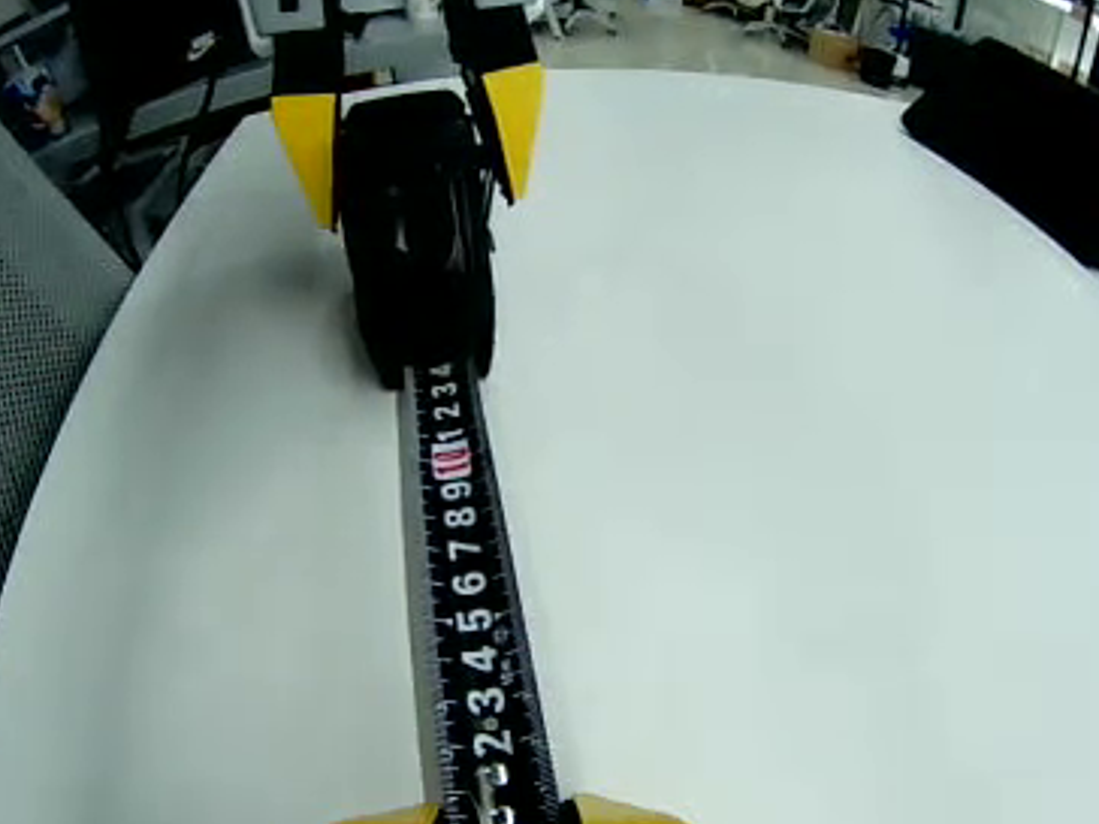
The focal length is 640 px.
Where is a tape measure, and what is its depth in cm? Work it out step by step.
Pixel: (478, 671)
Endpoints: (420, 617), (519, 601)
Apparent size = sqrt((519 - 420)**2 + (617 - 601)**2) = 100 px
Actual size ~ 2.3 cm
Distance = focal length * actual size / apparent size = 640 * 2.3 / 100 = 14.7 cm
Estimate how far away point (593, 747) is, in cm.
13.6
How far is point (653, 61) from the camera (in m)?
2.79
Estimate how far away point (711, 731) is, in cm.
13.6
